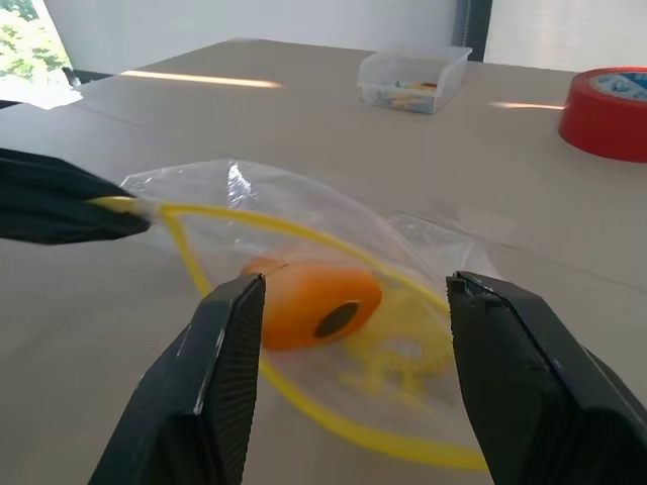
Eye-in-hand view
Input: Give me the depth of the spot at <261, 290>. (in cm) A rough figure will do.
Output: 10 centimetres
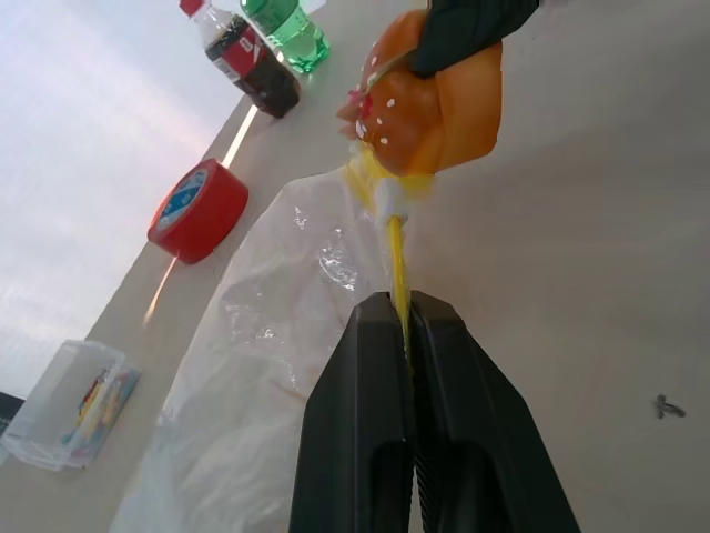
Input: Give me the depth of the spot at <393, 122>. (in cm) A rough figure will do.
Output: 14 centimetres
